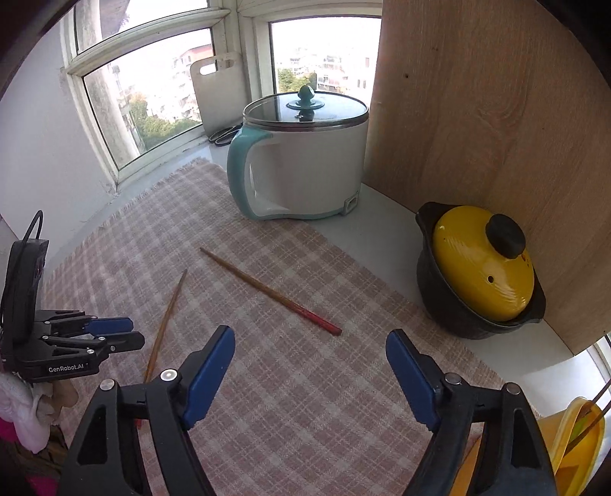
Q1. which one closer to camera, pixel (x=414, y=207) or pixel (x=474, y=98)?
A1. pixel (x=474, y=98)

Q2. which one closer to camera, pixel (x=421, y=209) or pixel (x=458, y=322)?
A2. pixel (x=458, y=322)

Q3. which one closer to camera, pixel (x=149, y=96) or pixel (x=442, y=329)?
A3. pixel (x=442, y=329)

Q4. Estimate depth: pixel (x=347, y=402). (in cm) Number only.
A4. 19.8

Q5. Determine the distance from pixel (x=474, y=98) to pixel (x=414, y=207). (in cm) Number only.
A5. 20.3

